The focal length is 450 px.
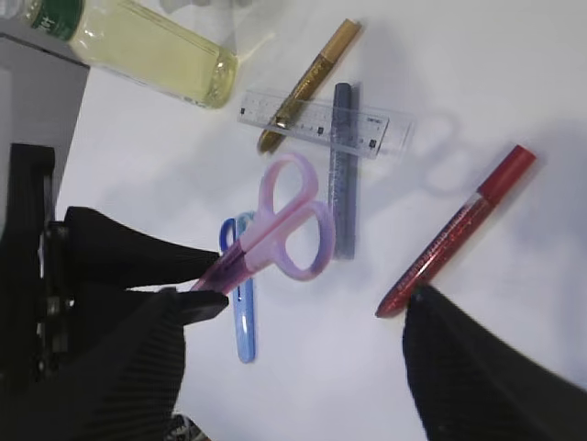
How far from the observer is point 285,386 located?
34.4cm

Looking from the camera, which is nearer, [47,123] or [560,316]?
[560,316]

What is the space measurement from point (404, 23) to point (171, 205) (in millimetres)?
309

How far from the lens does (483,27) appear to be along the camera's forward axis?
280 millimetres

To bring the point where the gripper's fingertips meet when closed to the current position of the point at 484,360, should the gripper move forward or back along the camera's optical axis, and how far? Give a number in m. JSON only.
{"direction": "back", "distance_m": 0.040}

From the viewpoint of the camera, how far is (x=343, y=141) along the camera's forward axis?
324 millimetres

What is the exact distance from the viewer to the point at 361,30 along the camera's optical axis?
13.72 inches

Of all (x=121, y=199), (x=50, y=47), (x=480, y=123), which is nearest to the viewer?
(x=480, y=123)

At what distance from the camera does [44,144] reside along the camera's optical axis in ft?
3.538

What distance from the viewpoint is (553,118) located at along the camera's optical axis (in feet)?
0.801

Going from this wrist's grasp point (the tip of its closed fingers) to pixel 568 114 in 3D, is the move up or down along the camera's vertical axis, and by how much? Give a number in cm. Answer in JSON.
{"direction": "up", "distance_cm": 7.2}

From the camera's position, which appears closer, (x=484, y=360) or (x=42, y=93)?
(x=484, y=360)

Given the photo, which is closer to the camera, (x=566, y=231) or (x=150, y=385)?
(x=150, y=385)

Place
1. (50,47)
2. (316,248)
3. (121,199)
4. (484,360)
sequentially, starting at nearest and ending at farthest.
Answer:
(484,360) < (316,248) < (121,199) < (50,47)

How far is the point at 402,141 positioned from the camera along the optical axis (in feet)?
1.007

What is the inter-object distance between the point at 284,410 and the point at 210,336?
0.108 meters

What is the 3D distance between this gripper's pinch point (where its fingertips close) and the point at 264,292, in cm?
26.1

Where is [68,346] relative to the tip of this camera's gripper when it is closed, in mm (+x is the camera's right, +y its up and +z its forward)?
(-87, -31, 56)

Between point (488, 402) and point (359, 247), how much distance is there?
9.61 inches

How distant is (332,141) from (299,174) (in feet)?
0.166

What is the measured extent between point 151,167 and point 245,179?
180 millimetres

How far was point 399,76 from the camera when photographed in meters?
0.317

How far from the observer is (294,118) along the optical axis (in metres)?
0.367

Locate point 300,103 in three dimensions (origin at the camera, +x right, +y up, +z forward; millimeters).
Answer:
(4, 81, 369)

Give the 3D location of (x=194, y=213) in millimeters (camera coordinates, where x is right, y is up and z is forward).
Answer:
(-104, -11, 467)

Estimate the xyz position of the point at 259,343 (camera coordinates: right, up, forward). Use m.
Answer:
(-0.030, -0.115, 0.372)

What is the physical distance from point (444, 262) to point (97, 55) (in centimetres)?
31.3
